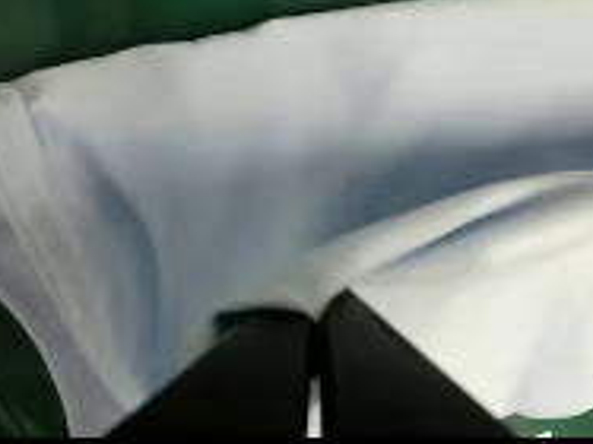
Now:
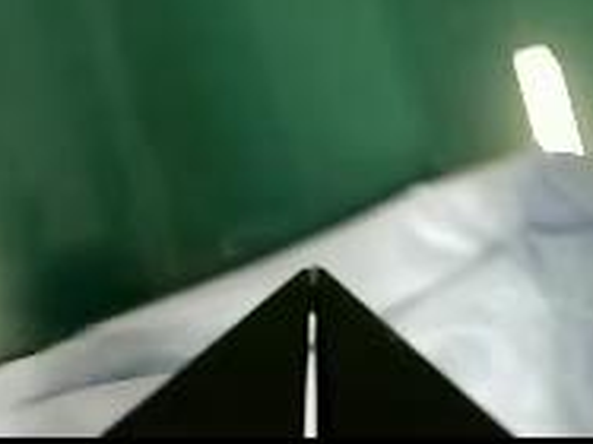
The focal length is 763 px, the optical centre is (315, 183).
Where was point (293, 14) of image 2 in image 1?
out of view
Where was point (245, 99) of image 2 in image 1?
out of view
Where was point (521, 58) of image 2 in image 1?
out of view
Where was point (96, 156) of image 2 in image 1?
out of view
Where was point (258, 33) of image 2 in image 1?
out of view
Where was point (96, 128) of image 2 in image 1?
out of view
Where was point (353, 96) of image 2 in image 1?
out of view
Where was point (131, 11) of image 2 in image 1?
out of view
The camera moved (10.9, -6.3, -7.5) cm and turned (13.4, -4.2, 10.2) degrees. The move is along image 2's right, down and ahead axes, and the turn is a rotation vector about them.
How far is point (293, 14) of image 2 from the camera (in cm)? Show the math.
Same point in image 1: out of view, so can't triangulate
Estimated depth ≈ 29.6 cm
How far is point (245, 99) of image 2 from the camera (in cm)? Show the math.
Same point in image 1: out of view, so can't triangulate
Estimated depth ≈ 28.9 cm
